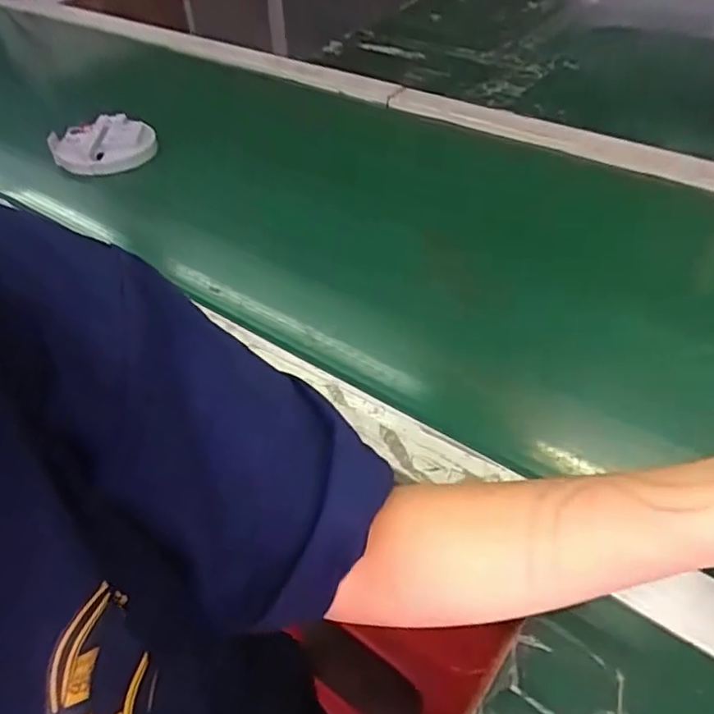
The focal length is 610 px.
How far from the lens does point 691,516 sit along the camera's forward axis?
238 mm

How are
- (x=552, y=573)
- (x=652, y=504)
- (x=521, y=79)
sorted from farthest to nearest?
(x=521, y=79), (x=552, y=573), (x=652, y=504)

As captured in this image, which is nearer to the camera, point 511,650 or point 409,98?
point 511,650

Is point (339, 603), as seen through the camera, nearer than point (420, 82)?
Yes

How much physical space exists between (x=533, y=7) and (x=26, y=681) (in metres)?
0.985

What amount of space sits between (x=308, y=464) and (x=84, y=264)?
133mm

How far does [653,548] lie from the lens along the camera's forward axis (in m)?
0.251

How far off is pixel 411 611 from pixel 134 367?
0.594ft

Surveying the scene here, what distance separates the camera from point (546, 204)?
0.703 metres

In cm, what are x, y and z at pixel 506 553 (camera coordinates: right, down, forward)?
(6.8, 9.0, 27.9)

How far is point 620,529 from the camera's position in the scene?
0.835 feet

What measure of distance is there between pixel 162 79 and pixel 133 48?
8.8 cm

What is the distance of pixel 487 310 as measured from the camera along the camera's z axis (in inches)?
33.23

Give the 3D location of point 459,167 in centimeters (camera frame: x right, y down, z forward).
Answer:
(12.0, -22.3, 71.7)

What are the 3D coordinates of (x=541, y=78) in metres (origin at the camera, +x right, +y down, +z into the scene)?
(0.218, -0.330, 0.724)

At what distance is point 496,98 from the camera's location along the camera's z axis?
738 mm

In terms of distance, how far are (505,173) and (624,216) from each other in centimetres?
13.7

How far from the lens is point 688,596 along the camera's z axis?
29.8cm

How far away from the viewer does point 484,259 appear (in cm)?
78.7

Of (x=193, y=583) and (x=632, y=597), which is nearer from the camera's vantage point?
(x=193, y=583)

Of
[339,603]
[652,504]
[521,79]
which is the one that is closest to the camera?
[652,504]

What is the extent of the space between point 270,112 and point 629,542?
777mm

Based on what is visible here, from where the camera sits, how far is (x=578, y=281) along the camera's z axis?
76.5cm
